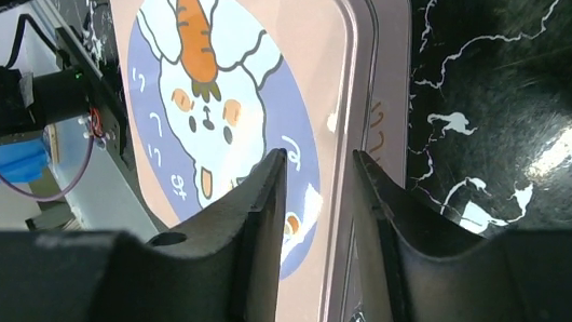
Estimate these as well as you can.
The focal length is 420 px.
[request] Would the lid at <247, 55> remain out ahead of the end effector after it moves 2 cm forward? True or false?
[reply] true
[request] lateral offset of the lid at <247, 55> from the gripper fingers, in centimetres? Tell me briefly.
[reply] 3.1 cm to the left, roughly.
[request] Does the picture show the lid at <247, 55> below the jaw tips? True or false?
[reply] False.
